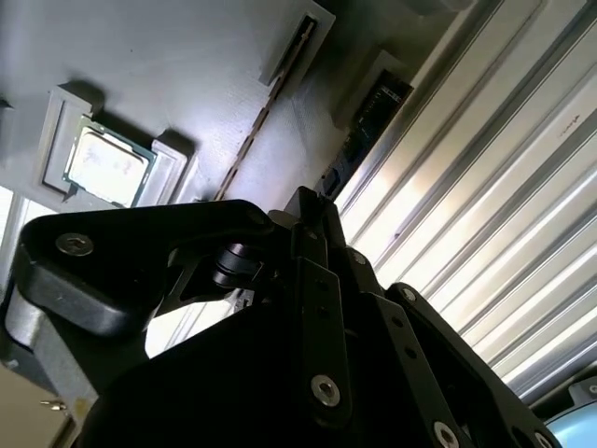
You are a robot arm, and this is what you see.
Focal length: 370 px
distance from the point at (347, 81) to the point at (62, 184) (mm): 148
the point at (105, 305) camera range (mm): 67
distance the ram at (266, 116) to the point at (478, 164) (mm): 112
